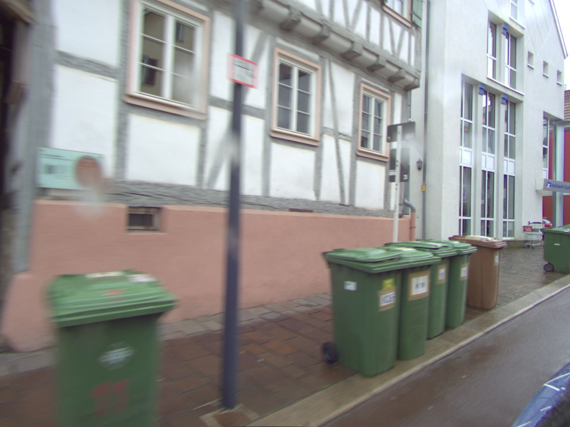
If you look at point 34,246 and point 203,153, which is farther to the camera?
point 203,153

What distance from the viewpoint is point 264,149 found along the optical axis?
5.45 metres

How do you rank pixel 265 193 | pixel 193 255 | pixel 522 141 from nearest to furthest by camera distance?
pixel 193 255
pixel 265 193
pixel 522 141

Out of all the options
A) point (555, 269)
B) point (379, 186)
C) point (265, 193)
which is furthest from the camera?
point (555, 269)

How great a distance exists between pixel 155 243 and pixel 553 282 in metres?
7.85

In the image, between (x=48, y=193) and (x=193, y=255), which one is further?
(x=193, y=255)

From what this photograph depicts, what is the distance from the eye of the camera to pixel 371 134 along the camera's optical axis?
724cm

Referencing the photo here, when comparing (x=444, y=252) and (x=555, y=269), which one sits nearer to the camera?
(x=444, y=252)

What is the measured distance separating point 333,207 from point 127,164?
3695 millimetres

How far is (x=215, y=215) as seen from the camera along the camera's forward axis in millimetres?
4749

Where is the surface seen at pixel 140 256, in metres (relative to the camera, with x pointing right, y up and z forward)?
(-1.71, -0.49, 4.11)

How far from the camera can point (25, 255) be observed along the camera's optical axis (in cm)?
351

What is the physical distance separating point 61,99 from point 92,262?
172cm

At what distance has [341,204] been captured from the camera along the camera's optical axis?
6.65 m

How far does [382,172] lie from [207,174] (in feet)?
13.3

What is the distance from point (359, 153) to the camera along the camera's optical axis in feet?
22.9

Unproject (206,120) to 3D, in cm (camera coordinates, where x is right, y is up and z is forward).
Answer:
(-108, 123, 481)

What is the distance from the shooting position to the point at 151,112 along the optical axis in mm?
4310

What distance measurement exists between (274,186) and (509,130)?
46.0 ft

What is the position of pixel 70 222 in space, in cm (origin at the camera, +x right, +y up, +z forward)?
(-226, -9, 364)

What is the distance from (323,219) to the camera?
6114 millimetres

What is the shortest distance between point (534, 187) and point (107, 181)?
17797 mm

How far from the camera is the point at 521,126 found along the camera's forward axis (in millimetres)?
15809
